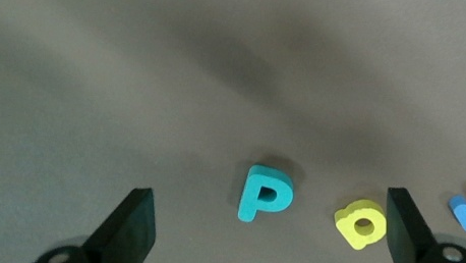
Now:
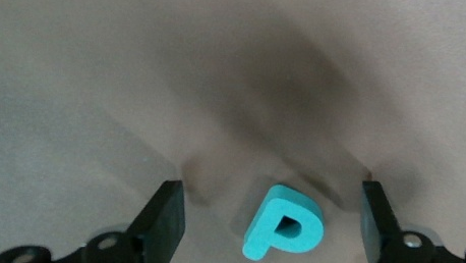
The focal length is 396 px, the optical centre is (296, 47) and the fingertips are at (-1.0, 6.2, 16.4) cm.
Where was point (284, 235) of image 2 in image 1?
[265, 200]
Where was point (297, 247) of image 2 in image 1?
[276, 207]
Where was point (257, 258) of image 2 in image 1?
[250, 220]
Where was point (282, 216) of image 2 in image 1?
[261, 187]
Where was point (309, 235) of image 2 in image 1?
[283, 198]
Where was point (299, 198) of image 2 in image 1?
[272, 172]
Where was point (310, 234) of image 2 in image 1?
[284, 197]
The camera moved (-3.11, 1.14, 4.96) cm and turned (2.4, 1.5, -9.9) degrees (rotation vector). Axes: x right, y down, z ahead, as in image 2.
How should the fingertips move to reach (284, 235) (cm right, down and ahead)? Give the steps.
In image 1: (265, 200)
Lens distortion: small
Without the rotation = (265, 200) rotated by (-2.4, -1.5, 9.9) degrees = (226, 211)
Disparity in x = 226 − 284 = -58 px
Pixels from centre = 226 − 296 = -70 px
Depth = (focal length × move right − pixels from centre × move ahead) / disparity = (396 × (-3.11) − (-70) × 4.96) / (-58) = (-1231.56 − (-347.2)) / (-58) = -884.36 / (-58) = 15.2 cm
Right of the camera = (x − centre x) × depth / focal length = (284 − 296) × 15.2 / 396 = -0.5 cm
Down from the camera = (y − centre y) × depth / focal length = (235 − 47) × 15.2 / 396 = 7.2 cm
From the fingertips = (right, down, depth) − fingertips = (-0.5, 7.2, 15.2) − (-1.0, 6.2, 16.4) = (0.5, 1.0, -1.2) cm
Between the fingers? yes
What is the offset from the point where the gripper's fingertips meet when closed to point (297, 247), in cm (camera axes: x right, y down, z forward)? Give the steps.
In image 1: (276, 207)
Lens distortion: small
Without the rotation = (276, 207) rotated by (-2.4, -1.5, 9.9) degrees = (236, 220)
Disparity in x = 236 − 297 = -61 px
Pixels from centre = 236 − 296 = -60 px
Depth = (focal length × move right − pixels from centre × move ahead) / disparity = (396 × (-3.11) − (-60) × 4.96) / (-61) = (-1231.56 − (-297.6)) / (-61) = -933.96 / (-61) = 15.3 cm
Right of the camera = (x − centre x) × depth / focal length = (297 − 296) × 15.3 / 396 = 0.0 cm
Down from the camera = (y − centre y) × depth / focal length = (247 − 47) × 15.3 / 396 = 7.7 cm
From the fingertips = (right, down, depth) − fingertips = (0.0, 7.7, 15.3) − (-1.0, 6.2, 16.4) = (1.0, 1.5, -1.1) cm
Between the fingers? maybe
